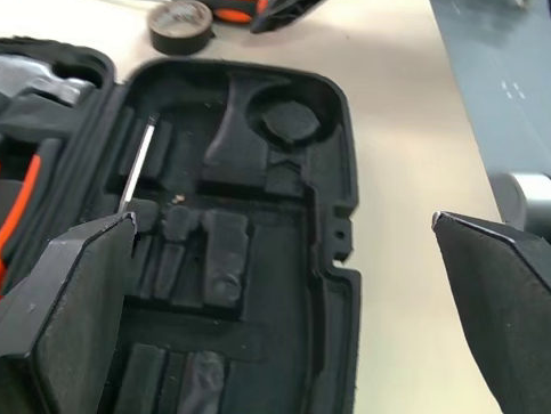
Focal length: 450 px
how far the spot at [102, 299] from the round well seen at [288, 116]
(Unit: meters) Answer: 0.217 meters
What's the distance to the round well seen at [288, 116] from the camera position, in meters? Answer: 0.280 meters
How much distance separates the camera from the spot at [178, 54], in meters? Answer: 0.338 meters
